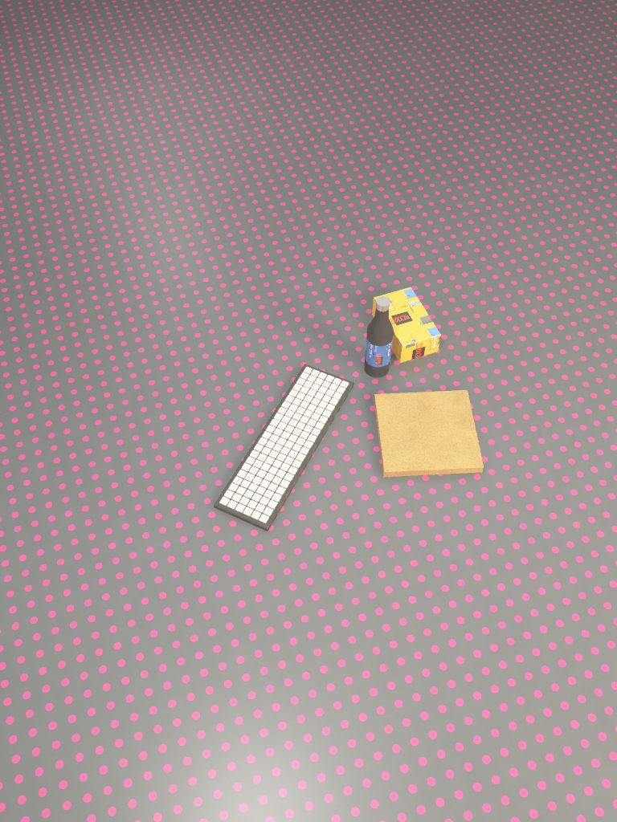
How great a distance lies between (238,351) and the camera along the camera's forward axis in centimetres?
206.5

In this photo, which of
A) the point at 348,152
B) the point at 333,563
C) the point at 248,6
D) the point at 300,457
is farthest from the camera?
the point at 248,6

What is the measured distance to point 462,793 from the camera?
4.821 feet

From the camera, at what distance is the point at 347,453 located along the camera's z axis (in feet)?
6.19

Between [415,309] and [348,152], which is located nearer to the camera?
[415,309]

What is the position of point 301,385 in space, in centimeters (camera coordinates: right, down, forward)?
(-1.6, -5.9, 198.5)

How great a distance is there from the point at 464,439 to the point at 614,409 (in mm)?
373

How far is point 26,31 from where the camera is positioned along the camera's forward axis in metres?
2.93

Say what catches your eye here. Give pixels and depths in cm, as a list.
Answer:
- box (410,326): 202.8 cm

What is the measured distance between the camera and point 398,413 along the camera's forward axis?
192.5 cm

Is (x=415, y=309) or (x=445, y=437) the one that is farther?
(x=415, y=309)

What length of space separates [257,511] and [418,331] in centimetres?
59.8

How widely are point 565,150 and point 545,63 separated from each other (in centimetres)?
46.0

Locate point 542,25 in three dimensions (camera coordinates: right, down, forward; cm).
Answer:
(81.4, -134.2, 293.9)

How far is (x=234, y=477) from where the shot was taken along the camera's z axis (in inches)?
72.29

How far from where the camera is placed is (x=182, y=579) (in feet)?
5.61

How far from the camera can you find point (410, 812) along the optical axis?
1451 mm

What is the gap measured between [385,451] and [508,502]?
0.28 meters
